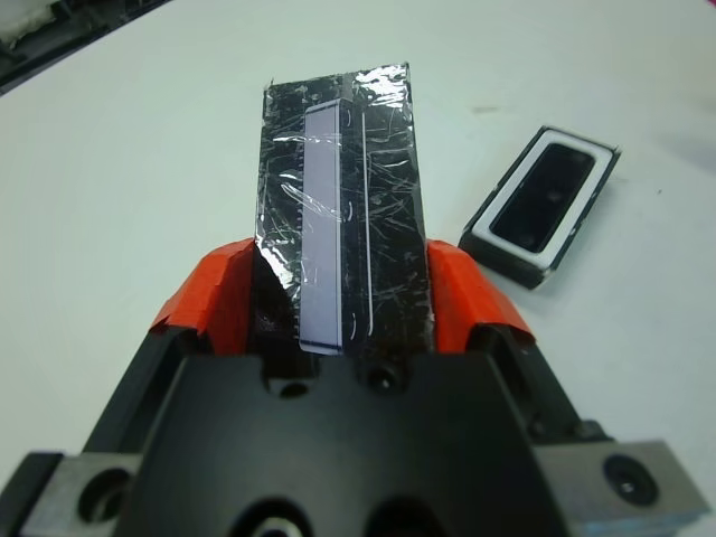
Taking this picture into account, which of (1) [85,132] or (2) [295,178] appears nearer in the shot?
(2) [295,178]

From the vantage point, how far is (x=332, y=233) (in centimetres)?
11.6

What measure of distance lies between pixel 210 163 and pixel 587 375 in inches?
11.54

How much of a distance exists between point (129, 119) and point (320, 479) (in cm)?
39.6

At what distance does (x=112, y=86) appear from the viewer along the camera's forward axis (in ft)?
1.202

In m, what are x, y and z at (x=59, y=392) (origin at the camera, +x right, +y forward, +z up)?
(-0.162, 0.194, -0.065)

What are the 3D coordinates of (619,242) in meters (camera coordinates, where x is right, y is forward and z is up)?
(0.168, 0.197, 0.023)

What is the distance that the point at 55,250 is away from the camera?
0.828 ft

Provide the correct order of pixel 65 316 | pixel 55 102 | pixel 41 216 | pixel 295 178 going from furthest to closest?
pixel 55 102, pixel 41 216, pixel 65 316, pixel 295 178

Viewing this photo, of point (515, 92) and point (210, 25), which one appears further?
point (210, 25)

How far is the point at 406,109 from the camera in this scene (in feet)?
0.416

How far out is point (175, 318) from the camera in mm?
80

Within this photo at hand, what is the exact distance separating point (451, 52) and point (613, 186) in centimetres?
19.7

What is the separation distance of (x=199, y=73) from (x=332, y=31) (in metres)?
0.150

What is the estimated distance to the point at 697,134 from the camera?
0.232 metres

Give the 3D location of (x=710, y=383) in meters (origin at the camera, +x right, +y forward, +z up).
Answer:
(0.180, 0.154, -0.049)

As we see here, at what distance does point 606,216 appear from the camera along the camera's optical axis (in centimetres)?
20.7

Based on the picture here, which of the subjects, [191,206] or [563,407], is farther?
[191,206]

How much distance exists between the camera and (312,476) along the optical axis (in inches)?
1.73

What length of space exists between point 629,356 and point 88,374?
29.4 cm

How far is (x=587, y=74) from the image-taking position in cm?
27.8

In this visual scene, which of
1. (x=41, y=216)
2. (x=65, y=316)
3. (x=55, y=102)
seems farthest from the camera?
(x=55, y=102)
